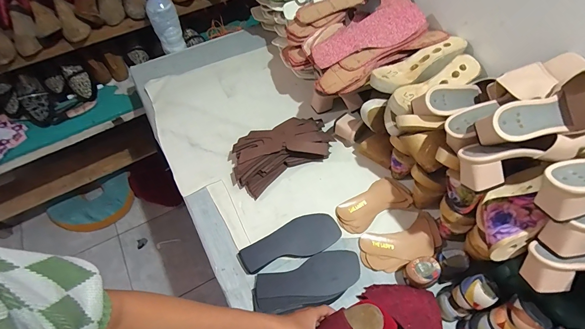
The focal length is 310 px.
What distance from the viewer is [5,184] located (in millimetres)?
1259

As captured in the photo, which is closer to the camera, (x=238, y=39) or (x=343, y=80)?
(x=343, y=80)

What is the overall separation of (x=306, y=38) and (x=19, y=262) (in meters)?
0.69

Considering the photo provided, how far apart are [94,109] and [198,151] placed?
20.05 inches

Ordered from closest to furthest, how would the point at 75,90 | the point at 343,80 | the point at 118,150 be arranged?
the point at 343,80
the point at 75,90
the point at 118,150

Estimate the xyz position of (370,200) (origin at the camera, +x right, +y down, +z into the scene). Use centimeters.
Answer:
(18.2, 8.4, 71.5)

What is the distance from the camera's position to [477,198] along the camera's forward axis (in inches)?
21.74

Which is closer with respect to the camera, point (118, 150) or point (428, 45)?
point (428, 45)

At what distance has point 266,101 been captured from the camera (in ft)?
2.82

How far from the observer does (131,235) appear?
143.6cm

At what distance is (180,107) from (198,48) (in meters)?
0.28

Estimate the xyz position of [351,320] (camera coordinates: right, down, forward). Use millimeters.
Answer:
(95, 252, 499)

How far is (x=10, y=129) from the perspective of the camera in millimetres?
948

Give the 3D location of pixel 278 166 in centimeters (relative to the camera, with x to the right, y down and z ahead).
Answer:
(-3.3, 0.4, 74.5)

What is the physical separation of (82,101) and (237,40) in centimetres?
55.6

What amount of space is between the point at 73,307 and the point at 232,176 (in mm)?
490

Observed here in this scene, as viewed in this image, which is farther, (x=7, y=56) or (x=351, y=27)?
(x=7, y=56)

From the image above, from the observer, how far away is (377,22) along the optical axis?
70.5 centimetres

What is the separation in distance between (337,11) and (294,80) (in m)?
0.23

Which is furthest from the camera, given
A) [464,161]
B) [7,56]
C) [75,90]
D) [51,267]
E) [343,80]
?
[75,90]

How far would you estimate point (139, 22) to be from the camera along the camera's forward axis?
966 mm

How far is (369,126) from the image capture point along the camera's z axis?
71.5 centimetres

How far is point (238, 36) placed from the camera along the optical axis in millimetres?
1034
